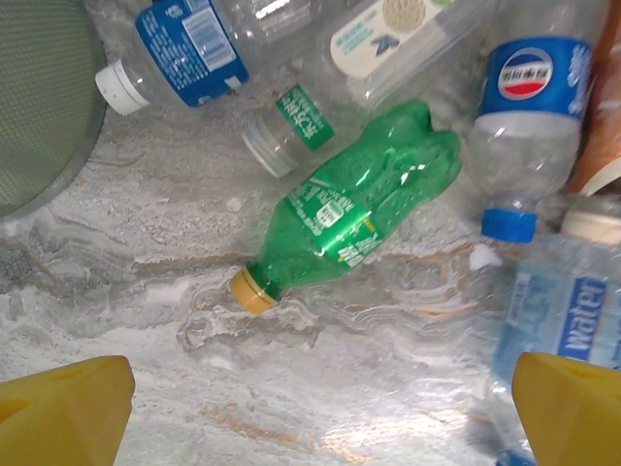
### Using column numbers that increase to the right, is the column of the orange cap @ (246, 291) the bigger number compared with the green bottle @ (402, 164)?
no

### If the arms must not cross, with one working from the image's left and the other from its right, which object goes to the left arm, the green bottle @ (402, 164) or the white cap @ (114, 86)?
the white cap

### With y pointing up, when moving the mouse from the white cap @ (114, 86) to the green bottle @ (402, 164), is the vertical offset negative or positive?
negative

